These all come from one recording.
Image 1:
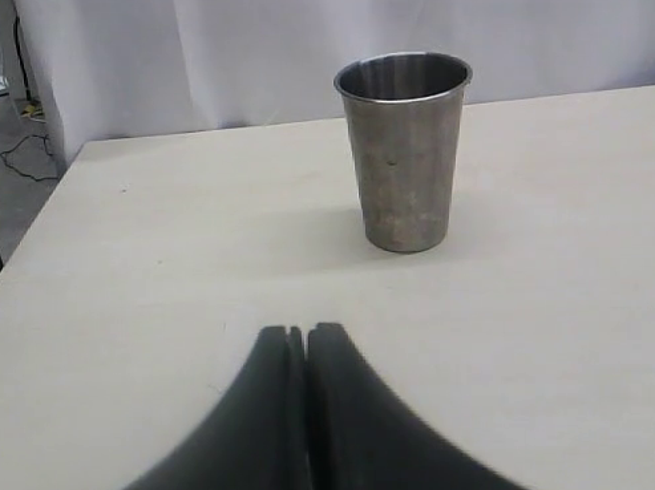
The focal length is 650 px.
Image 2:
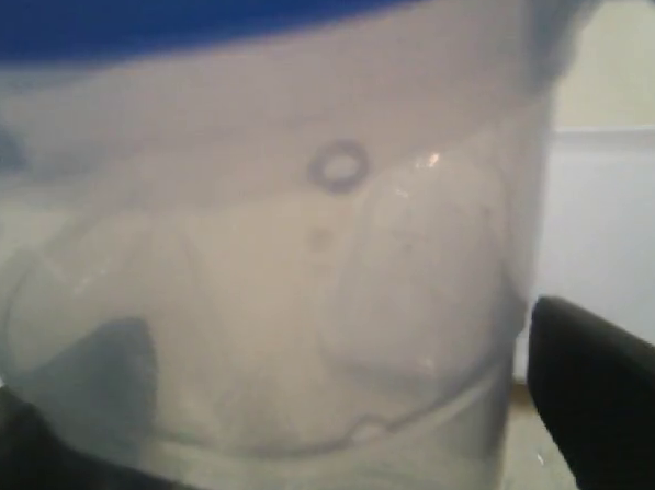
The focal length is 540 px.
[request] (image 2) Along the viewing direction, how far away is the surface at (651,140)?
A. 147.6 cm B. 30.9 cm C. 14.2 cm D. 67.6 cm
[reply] B
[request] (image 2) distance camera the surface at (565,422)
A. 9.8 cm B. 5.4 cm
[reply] A
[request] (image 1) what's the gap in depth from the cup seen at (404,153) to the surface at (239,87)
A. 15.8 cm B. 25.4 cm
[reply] B
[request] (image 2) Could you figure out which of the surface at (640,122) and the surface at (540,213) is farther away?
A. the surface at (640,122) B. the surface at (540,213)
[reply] A
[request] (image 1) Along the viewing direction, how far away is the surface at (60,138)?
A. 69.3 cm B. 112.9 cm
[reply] A
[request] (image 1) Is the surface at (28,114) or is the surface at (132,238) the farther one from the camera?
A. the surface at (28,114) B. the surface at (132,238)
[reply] A
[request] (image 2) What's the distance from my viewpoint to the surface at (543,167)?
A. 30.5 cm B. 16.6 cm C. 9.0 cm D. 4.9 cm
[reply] A
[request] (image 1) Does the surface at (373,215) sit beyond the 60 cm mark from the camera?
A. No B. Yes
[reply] A
